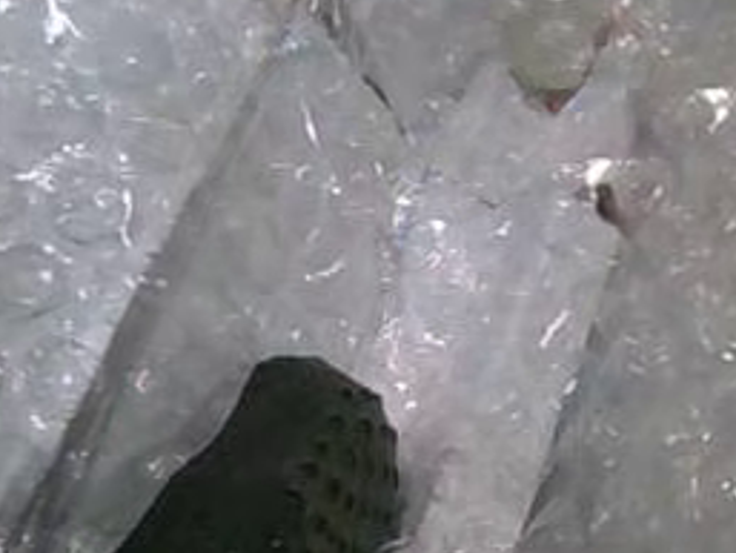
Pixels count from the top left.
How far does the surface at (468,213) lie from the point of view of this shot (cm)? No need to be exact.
About 12 cm from the camera.

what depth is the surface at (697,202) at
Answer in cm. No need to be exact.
The depth is 12 cm.

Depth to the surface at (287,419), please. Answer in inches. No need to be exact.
About 4 in from the camera.

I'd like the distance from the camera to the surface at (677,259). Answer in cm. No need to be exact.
Its depth is about 11 cm.

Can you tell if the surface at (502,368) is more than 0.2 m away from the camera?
no

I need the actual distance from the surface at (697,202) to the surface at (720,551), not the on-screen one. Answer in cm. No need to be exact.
Roughly 4 cm in a straight line.

